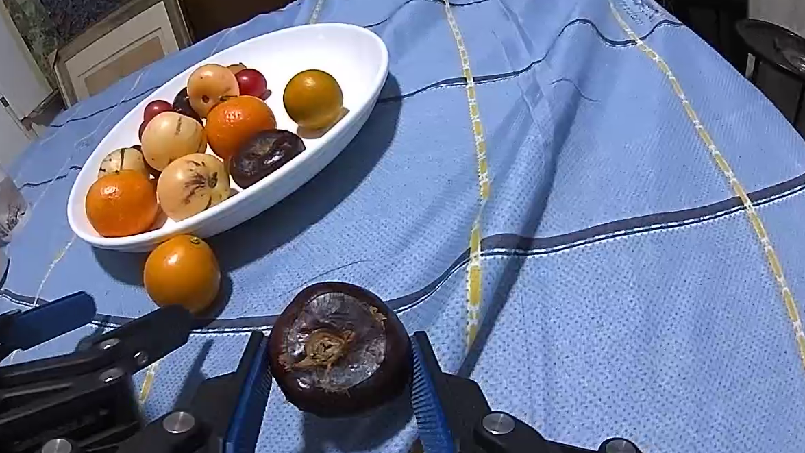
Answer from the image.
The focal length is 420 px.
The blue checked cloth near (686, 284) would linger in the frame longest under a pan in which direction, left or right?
Right

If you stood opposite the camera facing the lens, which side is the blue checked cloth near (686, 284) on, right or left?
Left

